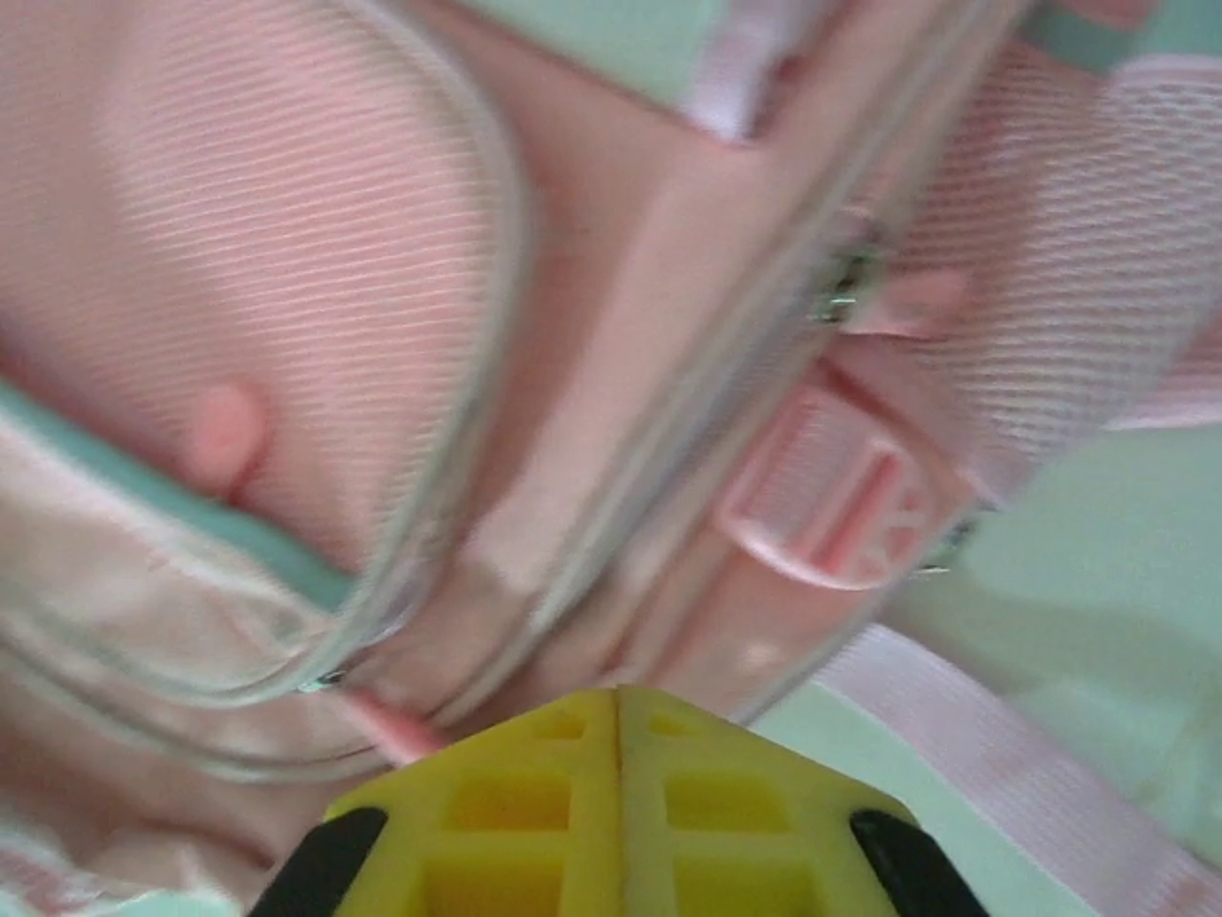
Is the pixel column number of the pink buckle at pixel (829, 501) higher than that of the image's centre column? Yes
For someone behind the camera facing the same way, is the pink buckle on their left-hand side? No
